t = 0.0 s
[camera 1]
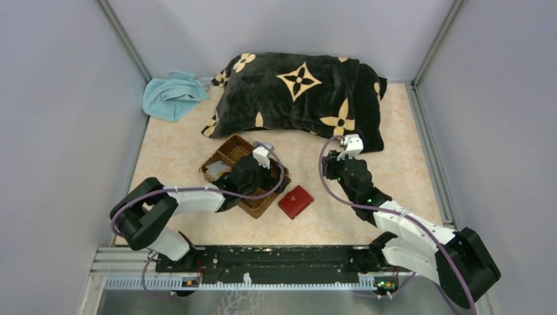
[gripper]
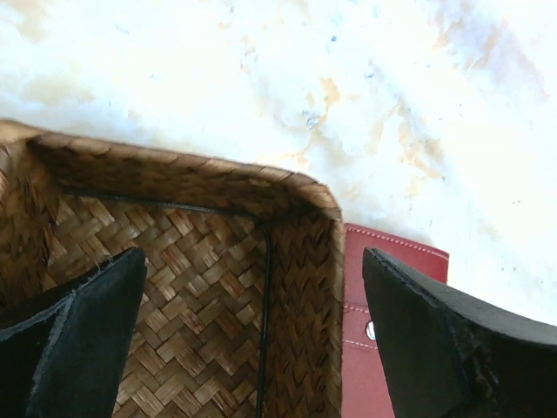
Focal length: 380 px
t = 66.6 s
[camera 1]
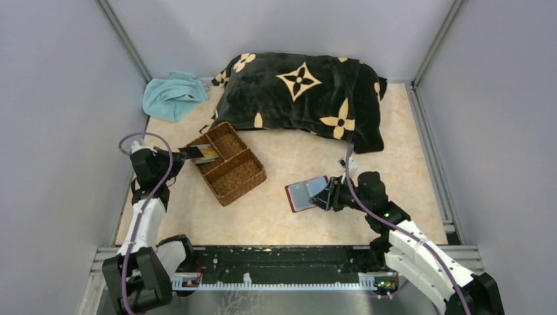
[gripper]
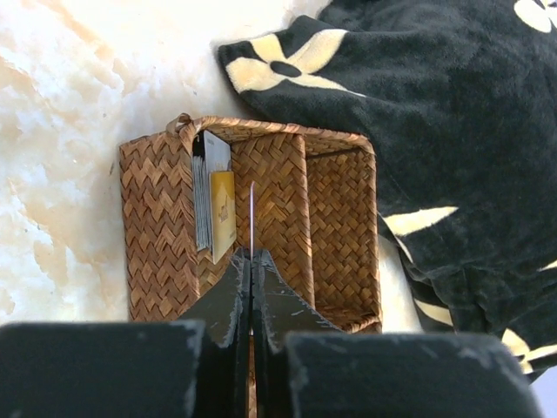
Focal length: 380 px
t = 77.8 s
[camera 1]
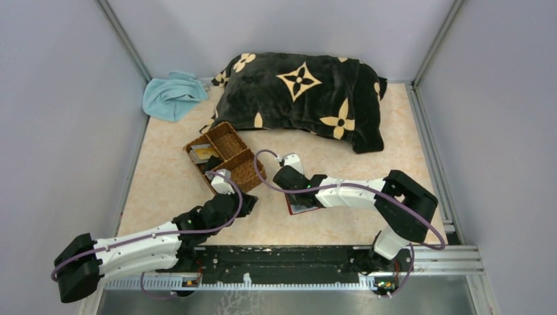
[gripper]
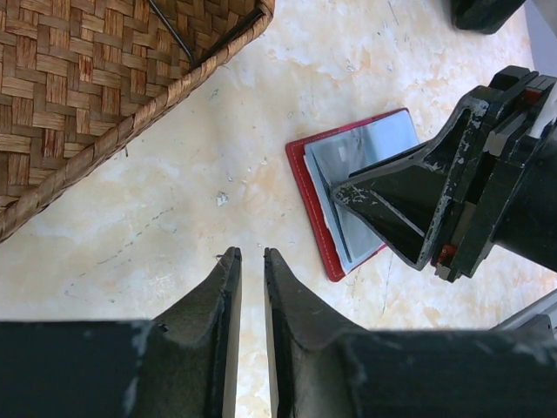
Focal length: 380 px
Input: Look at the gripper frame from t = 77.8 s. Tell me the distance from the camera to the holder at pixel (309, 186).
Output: Maybe 26.5 cm.
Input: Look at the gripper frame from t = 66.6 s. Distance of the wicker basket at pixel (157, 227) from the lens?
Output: Roughly 20.6 cm from the viewpoint.
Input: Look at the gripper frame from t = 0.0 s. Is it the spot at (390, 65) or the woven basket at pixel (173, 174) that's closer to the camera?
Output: Looks like the woven basket at pixel (173, 174).
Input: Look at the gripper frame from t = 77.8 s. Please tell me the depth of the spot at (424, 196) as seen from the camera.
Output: Somewhere near 21.2 cm.
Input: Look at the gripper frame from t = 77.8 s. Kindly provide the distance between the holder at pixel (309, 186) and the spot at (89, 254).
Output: roughly 14.8 cm
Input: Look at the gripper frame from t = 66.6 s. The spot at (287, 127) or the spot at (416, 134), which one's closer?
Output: I'd say the spot at (287, 127).
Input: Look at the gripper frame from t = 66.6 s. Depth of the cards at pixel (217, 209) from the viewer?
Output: I'd estimate 22.9 cm.
